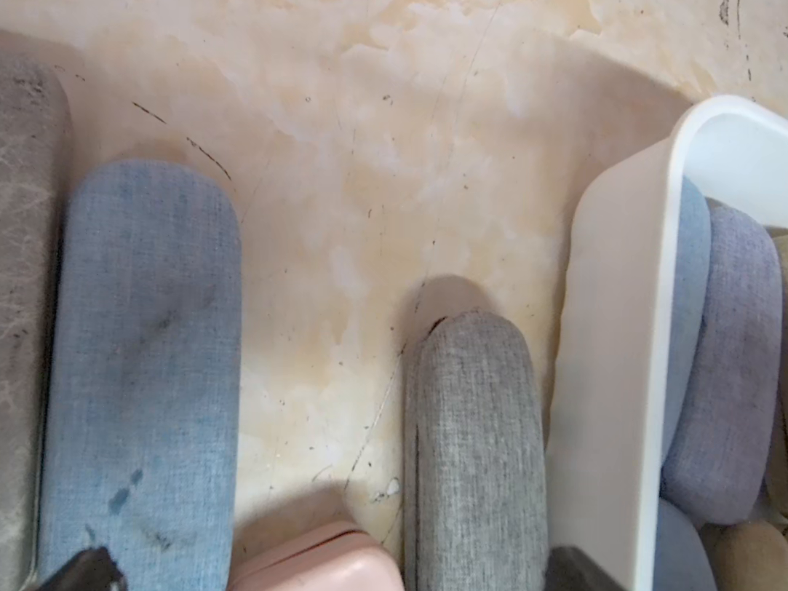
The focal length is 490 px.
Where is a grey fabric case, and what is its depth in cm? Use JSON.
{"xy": [475, 458], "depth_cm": 19.3}
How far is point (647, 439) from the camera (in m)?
0.18
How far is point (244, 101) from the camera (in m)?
0.21
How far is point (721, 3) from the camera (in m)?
0.34
